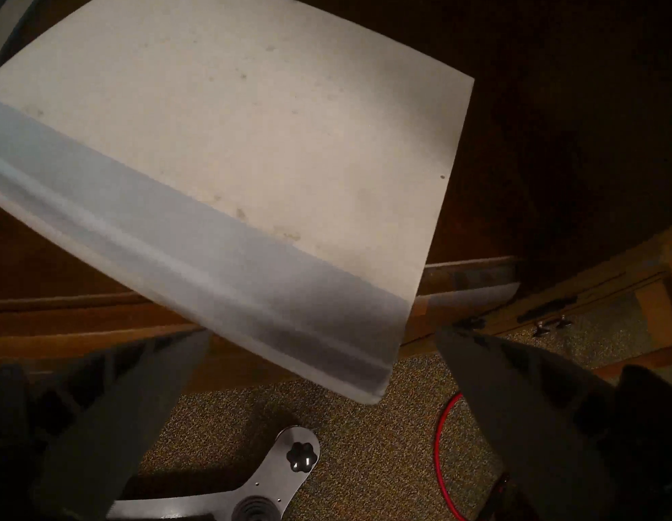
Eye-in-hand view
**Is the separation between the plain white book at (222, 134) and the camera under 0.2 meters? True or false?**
True

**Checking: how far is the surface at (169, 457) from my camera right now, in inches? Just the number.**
28.0

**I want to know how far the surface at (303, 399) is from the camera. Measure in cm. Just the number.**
82.9

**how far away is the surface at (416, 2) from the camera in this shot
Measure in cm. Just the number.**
25.4

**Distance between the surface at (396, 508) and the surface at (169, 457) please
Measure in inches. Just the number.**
22.2

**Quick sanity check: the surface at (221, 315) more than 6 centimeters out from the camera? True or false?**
True

